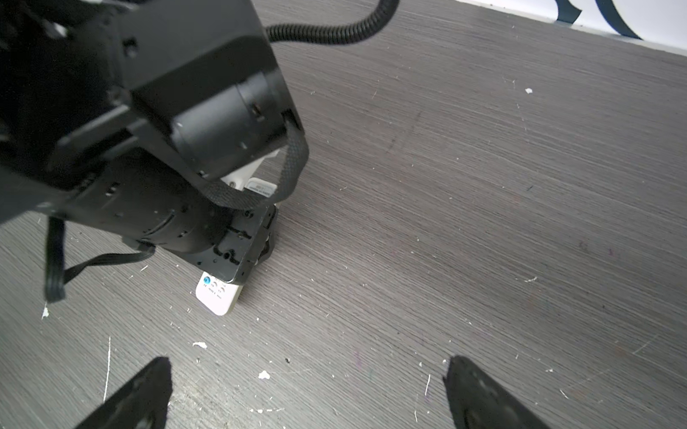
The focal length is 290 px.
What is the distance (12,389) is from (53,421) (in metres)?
0.07

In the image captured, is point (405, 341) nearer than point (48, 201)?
No

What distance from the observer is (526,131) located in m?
0.35

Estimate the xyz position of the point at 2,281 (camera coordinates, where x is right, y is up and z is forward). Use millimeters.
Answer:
(-439, -81, 318)

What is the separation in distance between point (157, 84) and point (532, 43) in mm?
453

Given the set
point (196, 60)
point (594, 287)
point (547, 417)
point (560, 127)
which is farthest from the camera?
point (560, 127)

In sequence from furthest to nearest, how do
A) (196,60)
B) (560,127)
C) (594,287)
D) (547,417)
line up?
(560,127)
(594,287)
(547,417)
(196,60)

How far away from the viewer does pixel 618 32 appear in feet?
1.34

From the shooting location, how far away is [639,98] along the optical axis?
355 millimetres

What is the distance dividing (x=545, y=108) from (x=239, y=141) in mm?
376

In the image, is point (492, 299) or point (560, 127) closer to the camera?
point (492, 299)

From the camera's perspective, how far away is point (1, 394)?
27.7cm

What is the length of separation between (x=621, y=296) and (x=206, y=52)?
1.234 feet

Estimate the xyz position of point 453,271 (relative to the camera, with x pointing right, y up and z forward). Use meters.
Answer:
(0.107, -0.054, 0.302)

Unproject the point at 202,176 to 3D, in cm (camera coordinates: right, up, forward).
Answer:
(-6.4, 1.6, 12.1)

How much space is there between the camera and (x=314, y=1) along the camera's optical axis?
1.452ft

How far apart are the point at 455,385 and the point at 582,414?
25.5 cm

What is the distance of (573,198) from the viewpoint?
1.055 ft

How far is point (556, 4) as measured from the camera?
410 mm

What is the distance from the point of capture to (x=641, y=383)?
10.59 inches

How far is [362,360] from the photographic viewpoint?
0.28 m

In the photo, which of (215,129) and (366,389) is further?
(366,389)

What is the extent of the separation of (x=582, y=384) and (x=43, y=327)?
0.55m
